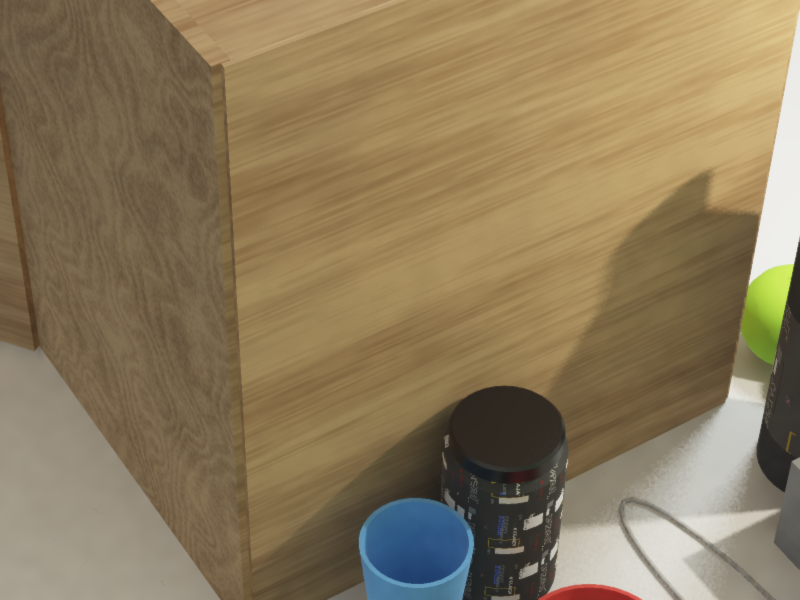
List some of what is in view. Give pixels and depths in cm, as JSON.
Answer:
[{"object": "jar", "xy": [507, 489], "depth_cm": 129.4}]

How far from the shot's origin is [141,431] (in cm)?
140.5

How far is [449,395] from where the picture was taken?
1326 millimetres

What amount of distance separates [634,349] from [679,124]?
0.194 metres

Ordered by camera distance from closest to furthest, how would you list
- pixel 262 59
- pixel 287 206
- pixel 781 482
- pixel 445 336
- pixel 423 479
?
1. pixel 262 59
2. pixel 287 206
3. pixel 445 336
4. pixel 423 479
5. pixel 781 482

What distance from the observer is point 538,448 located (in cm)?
129.5

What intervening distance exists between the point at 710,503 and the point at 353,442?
0.985 feet

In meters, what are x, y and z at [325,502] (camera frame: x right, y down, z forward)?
(-0.048, 0.130, 1.323)

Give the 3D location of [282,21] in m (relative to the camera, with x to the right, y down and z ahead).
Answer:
(-0.061, -0.144, 1.069)

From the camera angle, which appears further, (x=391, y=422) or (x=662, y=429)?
(x=662, y=429)

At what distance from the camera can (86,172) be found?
50.81 inches

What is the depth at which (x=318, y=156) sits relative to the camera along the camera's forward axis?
112.0cm

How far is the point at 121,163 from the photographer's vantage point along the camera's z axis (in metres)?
1.223

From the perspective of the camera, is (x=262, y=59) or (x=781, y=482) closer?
(x=262, y=59)

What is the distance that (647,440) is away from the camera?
59.05 inches

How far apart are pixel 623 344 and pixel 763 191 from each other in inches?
5.48

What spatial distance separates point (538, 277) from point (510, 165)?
109mm

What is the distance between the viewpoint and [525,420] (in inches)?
51.66
